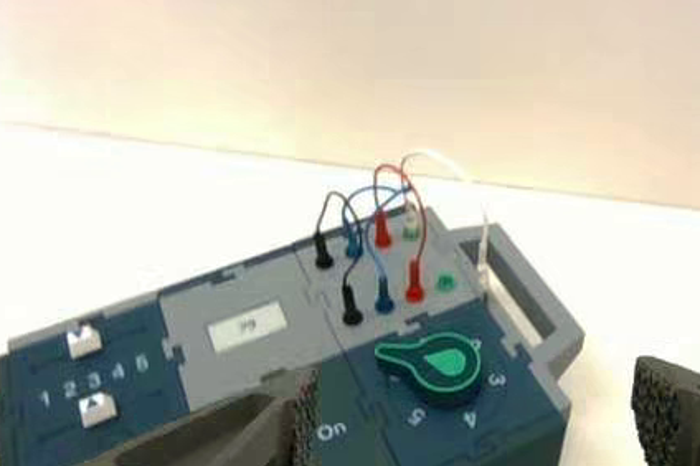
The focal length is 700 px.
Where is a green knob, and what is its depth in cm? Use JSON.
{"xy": [433, 362], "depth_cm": 41.8}
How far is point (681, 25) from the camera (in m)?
0.531
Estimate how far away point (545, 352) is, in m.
0.446
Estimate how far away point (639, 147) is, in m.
0.614
